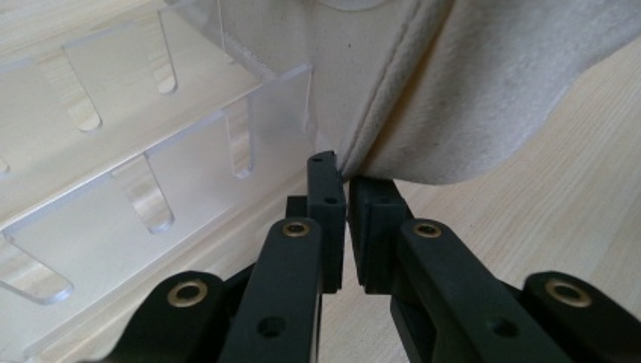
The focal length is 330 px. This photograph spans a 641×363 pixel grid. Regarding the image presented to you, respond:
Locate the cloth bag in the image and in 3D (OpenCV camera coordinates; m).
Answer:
[470,83], at (0.032, -0.020, 0.068)

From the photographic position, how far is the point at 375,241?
0.280ft

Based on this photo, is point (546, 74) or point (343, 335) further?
point (343, 335)

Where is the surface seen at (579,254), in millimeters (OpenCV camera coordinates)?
(131, 37, 163)

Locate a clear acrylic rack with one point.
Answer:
[129,152]

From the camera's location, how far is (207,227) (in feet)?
0.515

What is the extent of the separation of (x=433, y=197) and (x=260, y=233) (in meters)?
0.093

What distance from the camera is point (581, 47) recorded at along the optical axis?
0.064m

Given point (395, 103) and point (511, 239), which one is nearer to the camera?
point (395, 103)

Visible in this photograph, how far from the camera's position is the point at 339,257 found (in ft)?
0.277

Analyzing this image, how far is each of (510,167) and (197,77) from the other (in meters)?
0.193

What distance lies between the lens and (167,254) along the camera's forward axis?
0.486 feet

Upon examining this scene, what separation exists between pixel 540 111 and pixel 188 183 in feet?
0.374

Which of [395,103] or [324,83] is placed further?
[324,83]

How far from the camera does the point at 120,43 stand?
15.0cm

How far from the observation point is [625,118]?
219mm

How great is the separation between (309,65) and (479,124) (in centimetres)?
6.5

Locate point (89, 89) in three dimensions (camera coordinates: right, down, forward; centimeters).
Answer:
(-10.8, -4.3, 15.4)

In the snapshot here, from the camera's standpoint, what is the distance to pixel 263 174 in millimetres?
159
